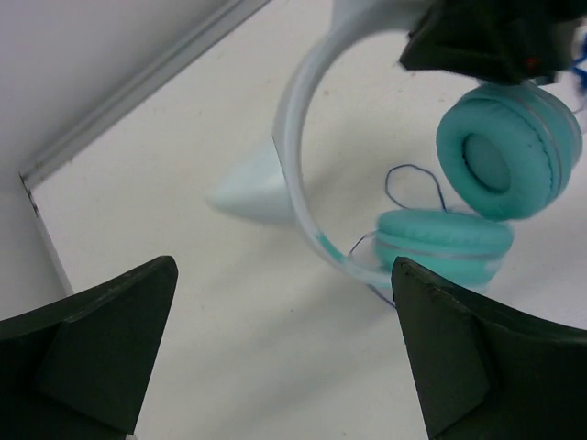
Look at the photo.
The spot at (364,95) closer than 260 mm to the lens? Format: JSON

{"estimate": false}

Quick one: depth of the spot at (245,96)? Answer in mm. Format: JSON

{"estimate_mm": 484}

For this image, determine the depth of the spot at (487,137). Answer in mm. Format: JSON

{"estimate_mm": 210}

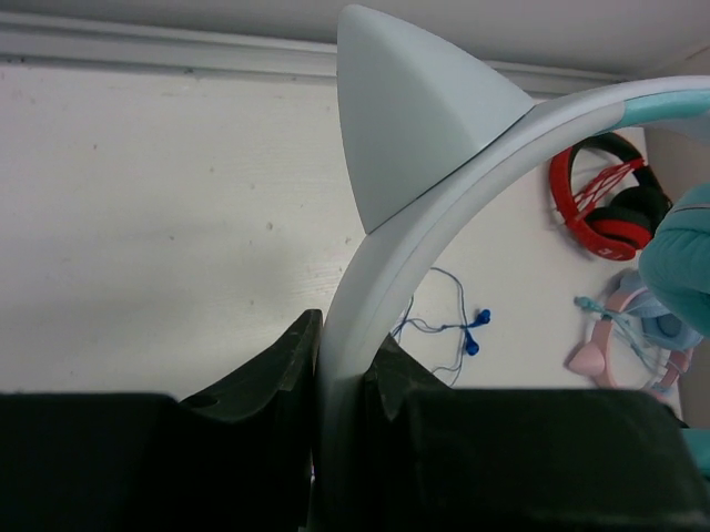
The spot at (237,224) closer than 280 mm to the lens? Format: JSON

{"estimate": false}

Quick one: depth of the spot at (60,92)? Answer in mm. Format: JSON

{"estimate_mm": 398}

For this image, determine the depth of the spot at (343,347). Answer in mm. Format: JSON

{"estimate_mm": 94}

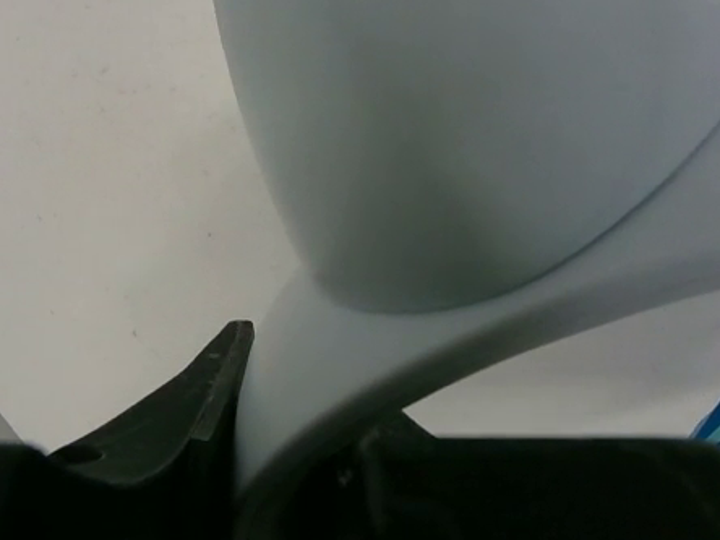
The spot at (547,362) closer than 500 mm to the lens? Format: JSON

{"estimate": true}

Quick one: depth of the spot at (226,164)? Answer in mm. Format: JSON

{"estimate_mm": 319}

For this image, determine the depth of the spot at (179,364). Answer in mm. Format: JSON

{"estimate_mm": 387}

